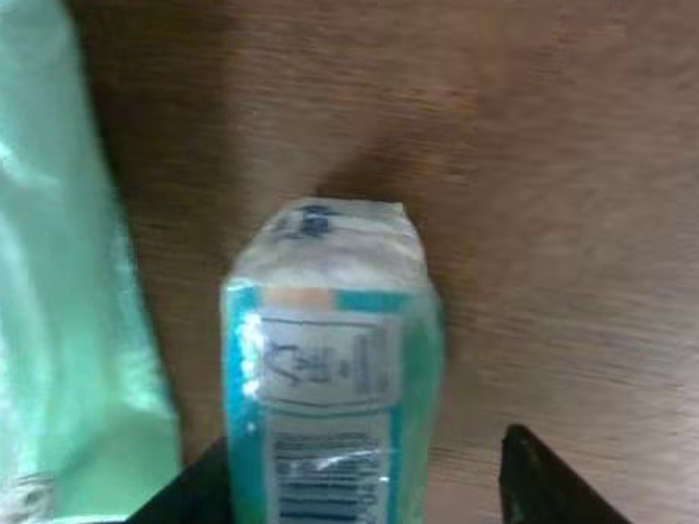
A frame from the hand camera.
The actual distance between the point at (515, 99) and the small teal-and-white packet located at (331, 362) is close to 62 mm.
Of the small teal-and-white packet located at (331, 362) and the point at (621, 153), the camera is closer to the small teal-and-white packet located at (331, 362).
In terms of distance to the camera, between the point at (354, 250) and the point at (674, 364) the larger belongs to the point at (674, 364).
